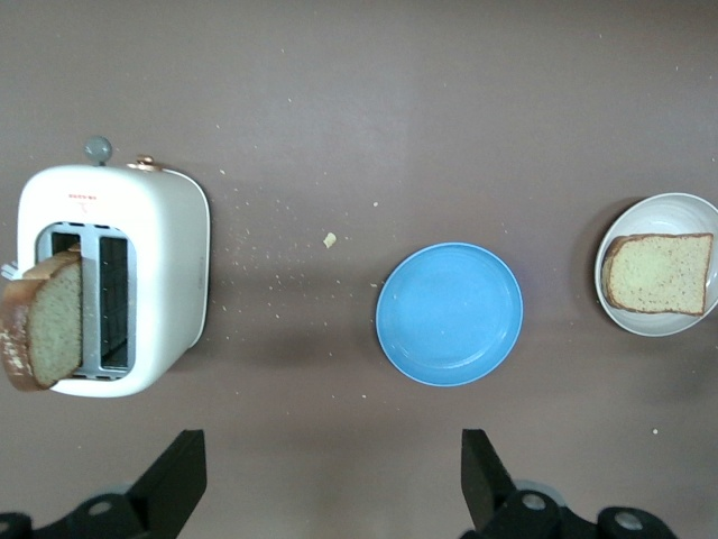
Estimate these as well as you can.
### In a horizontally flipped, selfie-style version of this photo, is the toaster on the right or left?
right

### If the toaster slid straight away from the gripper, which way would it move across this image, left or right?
left

